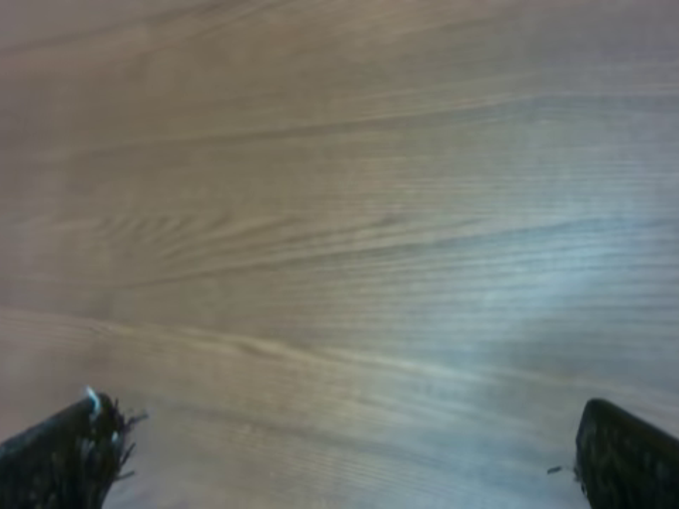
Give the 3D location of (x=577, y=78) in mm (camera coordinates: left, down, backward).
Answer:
(-189, -139, -353)

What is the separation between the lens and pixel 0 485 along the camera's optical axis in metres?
0.065

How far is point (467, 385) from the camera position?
357 millimetres

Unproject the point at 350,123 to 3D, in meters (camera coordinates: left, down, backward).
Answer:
(-0.010, -0.124, -0.434)

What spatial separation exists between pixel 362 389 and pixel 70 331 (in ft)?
1.228

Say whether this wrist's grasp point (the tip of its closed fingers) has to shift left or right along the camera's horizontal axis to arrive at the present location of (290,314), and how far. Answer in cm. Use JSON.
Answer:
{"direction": "left", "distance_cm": 4.8}

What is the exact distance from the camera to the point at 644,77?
33.4 centimetres

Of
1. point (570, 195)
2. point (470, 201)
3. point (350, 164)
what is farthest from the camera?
point (350, 164)

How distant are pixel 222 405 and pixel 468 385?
237 mm

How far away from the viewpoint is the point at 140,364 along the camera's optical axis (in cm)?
49.9

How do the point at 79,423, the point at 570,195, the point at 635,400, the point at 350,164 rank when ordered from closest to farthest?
the point at 79,423 → the point at 635,400 → the point at 570,195 → the point at 350,164

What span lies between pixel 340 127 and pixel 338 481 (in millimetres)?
317

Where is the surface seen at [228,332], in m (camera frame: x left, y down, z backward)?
(0.109, 0.077, -0.458)

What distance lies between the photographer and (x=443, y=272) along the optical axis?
0.377 metres

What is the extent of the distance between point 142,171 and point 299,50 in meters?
0.230

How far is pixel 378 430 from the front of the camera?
15.02 inches

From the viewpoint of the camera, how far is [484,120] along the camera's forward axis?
0.380 m

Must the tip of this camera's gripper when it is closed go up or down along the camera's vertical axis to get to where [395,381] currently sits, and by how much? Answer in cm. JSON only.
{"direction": "down", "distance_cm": 7.1}

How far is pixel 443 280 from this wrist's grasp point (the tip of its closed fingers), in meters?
0.293

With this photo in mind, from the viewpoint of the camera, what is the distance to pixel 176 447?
0.465 meters

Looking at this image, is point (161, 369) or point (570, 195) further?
point (161, 369)

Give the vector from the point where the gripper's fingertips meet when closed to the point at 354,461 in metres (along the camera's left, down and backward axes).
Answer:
(-0.009, 0.140, -0.291)

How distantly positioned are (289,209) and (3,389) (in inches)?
17.78

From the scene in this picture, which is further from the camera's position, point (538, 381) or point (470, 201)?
point (470, 201)

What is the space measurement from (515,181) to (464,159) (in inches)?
1.83

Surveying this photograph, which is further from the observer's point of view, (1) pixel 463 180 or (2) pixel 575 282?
(1) pixel 463 180

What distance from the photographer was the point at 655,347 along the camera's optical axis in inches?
12.13
